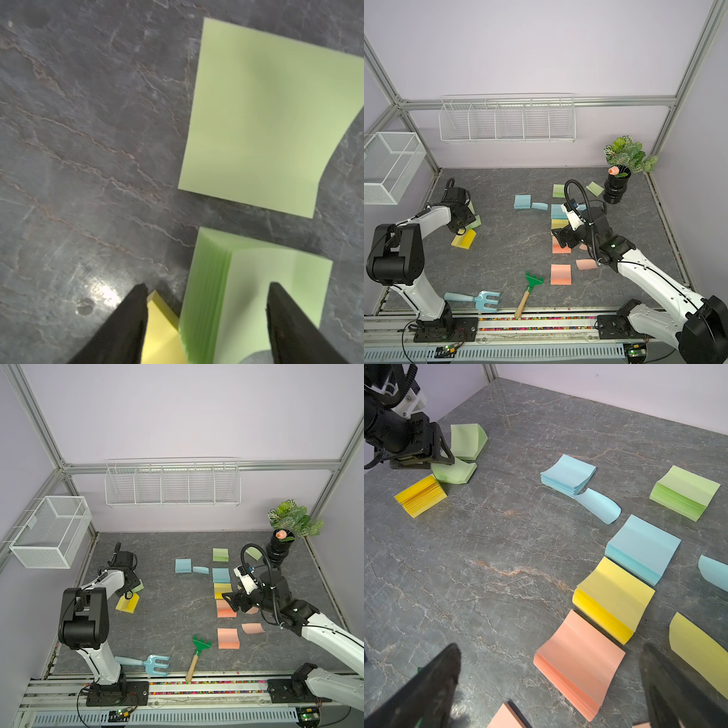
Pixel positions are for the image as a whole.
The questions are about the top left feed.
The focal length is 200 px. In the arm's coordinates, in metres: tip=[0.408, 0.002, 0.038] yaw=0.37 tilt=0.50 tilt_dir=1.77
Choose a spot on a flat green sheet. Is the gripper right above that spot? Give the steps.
Flat green sheet: pixel (264, 120)
Spot straight below the gripper: (200, 282)
Gap right in the image ~ 0.033 m
Gap up in the image ~ 0.079 m
Image right, in the arm's axes = (cos(yaw), sin(yaw)) = (cos(0.37), sin(0.37)) = (0.932, 0.362)
Image up, in the arm's axes = (-sin(yaw), cos(yaw)) = (-0.362, 0.932)
Move = gap right * image right + gap up * image up = 0.033 * (0.932, 0.362) + 0.079 * (-0.362, 0.932) = (0.002, 0.086) m
Target = tip + move = (0.408, 0.002) + (0.002, 0.086) = (0.410, 0.088) m
Distance to move = sqrt(0.002**2 + 0.086**2) = 0.086 m
Lined up (within 0.02 m)? 0.086 >= 0.02, so no
